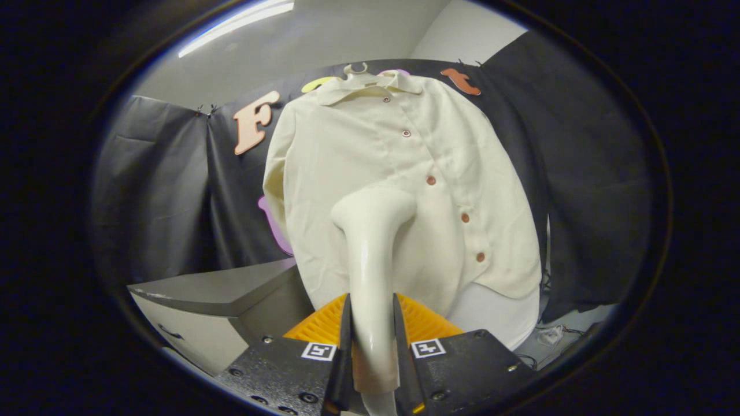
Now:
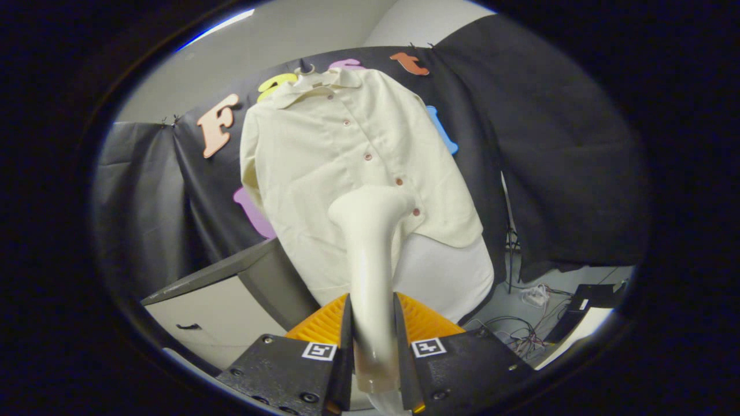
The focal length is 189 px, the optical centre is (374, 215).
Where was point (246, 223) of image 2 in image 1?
[267, 232]
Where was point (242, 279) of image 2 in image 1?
[235, 323]
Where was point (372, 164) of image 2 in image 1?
[436, 190]
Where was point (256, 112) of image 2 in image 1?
[295, 107]
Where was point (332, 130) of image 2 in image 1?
[387, 139]
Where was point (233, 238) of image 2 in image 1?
[249, 245]
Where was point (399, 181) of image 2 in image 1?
[465, 217]
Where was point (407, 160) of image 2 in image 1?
[476, 191]
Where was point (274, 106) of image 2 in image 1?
[317, 102]
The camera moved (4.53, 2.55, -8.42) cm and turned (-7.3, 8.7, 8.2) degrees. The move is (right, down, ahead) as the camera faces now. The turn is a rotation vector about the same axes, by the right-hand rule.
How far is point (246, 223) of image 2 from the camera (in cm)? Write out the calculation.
In image 1: (267, 232)
Lens distortion: too large to triangulate
Estimated depth ≈ 68.2 cm
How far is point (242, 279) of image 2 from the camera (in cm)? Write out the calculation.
In image 1: (235, 323)
Lens distortion: too large to triangulate
Estimated depth ≈ 18.3 cm
